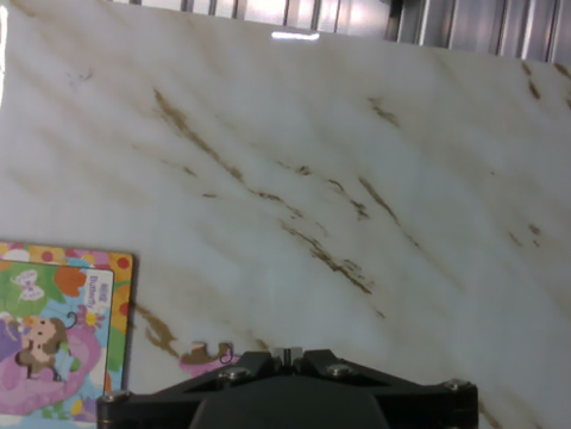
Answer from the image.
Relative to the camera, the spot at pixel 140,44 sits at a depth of 16 inches.
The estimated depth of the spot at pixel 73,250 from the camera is 16 inches.
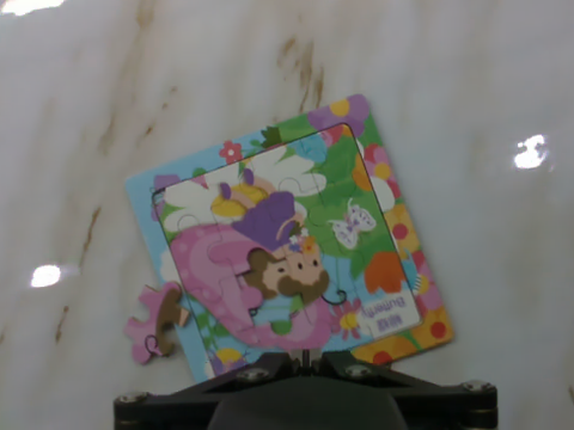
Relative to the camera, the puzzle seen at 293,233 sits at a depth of 12 inches.
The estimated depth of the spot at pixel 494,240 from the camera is 12 inches.
